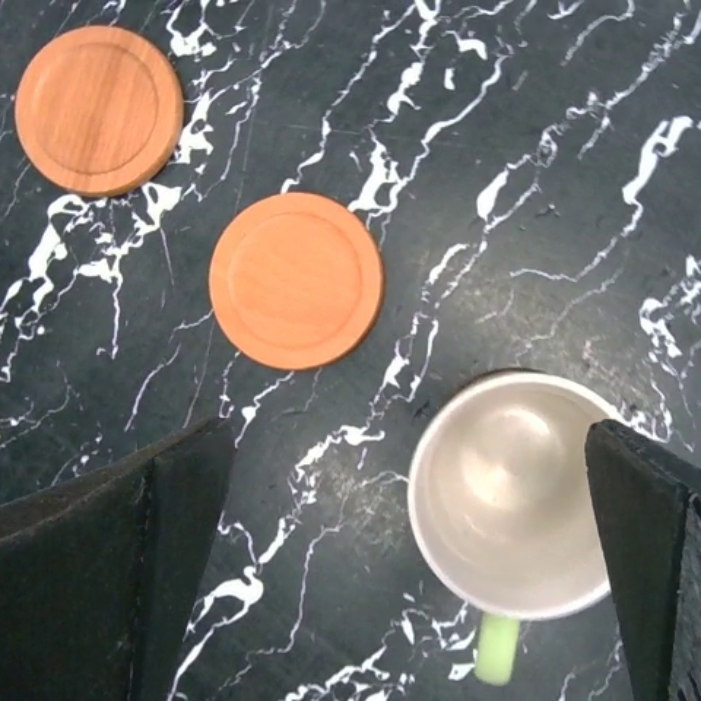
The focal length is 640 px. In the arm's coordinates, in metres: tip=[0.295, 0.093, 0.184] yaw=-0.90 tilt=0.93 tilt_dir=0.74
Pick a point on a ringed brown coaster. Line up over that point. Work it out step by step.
Ringed brown coaster: pixel (100, 101)
Going straight down, the gripper lands at: (430, 419)
Offset right in the picture ~ -0.183 m
Offset up in the picture ~ 0.162 m
Picture right, in the arm's axes = (cos(yaw), sin(yaw)) = (cos(-0.90), sin(-0.90)) = (0.622, -0.783)
Picture up, in the arm's axes = (-sin(yaw), cos(yaw)) = (0.783, 0.622)
Move = offset right * picture right + offset up * picture up = -0.183 * (0.622, -0.783) + 0.162 * (0.783, 0.622) = (0.013, 0.244) m
New position = tip + move = (0.295, 0.093) + (0.013, 0.244) = (0.308, 0.337) m
Length of the move = sqrt(0.013**2 + 0.244**2) = 0.244 m
Lined up to begin with (within 0.02 m)? 0.244 >= 0.02, so no
